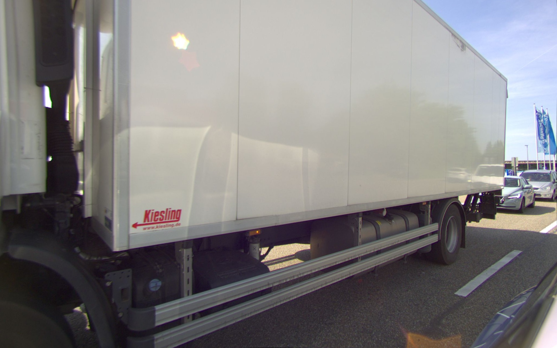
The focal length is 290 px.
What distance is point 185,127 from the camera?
1704mm

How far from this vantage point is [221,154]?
1761 millimetres

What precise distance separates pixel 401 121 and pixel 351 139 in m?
1.00

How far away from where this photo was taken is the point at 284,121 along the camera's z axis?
2.06m

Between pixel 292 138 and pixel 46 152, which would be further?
pixel 292 138

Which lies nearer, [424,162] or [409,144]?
[409,144]

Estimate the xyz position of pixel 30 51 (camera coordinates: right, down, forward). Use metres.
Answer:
(-1.18, -0.56, 1.39)

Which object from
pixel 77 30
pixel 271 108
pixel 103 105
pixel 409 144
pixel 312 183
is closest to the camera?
pixel 77 30

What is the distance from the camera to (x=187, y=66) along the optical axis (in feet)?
5.13

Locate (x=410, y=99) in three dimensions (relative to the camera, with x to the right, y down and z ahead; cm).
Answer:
(166, -83, 353)

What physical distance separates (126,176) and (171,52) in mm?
662

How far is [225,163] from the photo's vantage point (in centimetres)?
187

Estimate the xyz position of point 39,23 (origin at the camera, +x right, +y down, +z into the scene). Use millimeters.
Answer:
(-1135, -682, 1386)

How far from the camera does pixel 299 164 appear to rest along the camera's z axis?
7.40 feet

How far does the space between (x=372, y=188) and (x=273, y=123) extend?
156 centimetres

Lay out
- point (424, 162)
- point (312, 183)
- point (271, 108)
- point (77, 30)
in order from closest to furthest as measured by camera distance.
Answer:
1. point (77, 30)
2. point (271, 108)
3. point (312, 183)
4. point (424, 162)

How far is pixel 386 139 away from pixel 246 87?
77.2 inches

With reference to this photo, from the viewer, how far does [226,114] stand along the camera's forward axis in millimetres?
1907

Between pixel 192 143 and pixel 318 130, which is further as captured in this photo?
pixel 318 130

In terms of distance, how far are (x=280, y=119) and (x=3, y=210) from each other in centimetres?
172

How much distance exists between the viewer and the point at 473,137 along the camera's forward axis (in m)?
5.01

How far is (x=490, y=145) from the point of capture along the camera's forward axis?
581 centimetres

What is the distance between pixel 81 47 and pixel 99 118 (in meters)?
0.35
